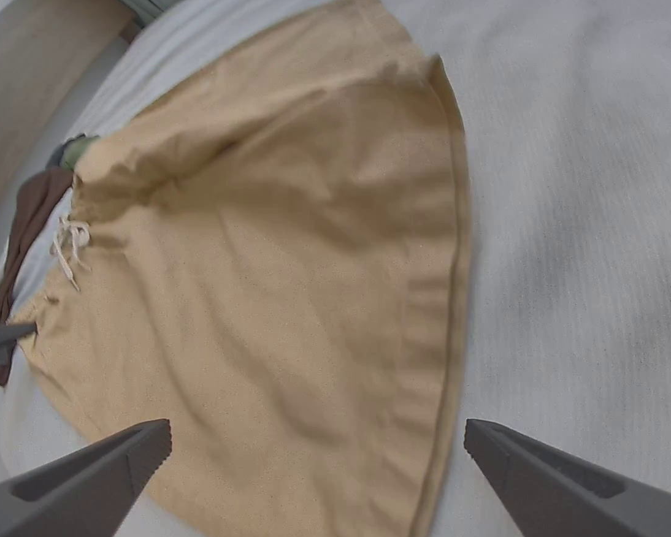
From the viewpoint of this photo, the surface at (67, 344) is 0.271 meters away.
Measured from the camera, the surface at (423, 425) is 0.112 meters away.
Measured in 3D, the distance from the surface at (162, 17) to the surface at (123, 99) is 0.738 meters.
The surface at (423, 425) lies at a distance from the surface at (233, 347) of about 0.109 meters.
